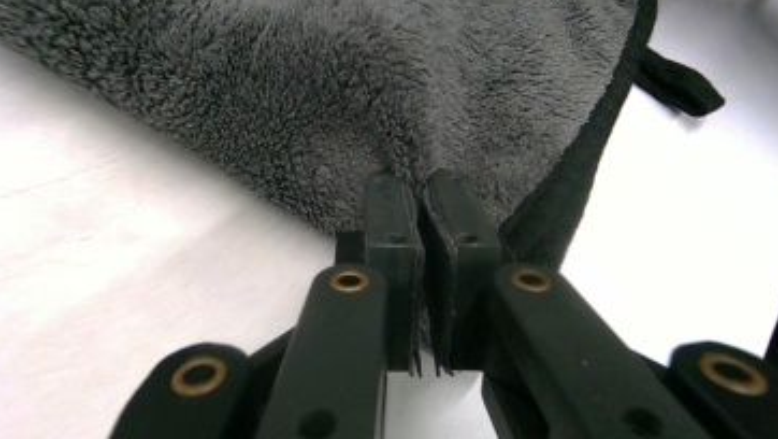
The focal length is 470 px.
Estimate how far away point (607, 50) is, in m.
0.163
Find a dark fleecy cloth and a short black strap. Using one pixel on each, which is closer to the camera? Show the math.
Dark fleecy cloth: at (338, 50), depth ≈ 10.3 cm
Short black strap: at (667, 78), depth ≈ 17.1 cm
Compare the depths: 10.3 < 17.1
Closer to the camera: dark fleecy cloth
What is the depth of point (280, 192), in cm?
10.1
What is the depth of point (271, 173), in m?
0.100
